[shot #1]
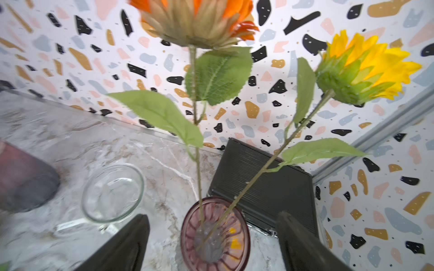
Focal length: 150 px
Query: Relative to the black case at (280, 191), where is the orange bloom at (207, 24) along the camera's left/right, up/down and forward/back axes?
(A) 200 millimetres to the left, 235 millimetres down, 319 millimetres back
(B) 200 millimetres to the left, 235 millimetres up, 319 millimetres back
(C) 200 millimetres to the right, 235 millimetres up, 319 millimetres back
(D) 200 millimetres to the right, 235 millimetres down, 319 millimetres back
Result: (B)
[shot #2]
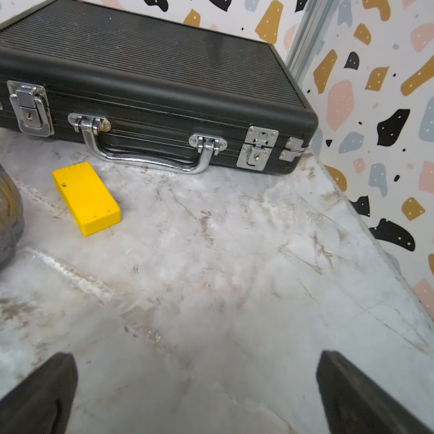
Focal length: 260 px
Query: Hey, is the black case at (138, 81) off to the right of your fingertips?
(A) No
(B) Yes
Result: (A)
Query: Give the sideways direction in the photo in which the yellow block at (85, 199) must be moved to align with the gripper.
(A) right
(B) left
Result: (A)
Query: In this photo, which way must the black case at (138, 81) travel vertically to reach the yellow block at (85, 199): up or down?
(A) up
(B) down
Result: (B)
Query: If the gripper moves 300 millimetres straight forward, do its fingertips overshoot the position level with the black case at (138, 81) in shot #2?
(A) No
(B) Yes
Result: (B)
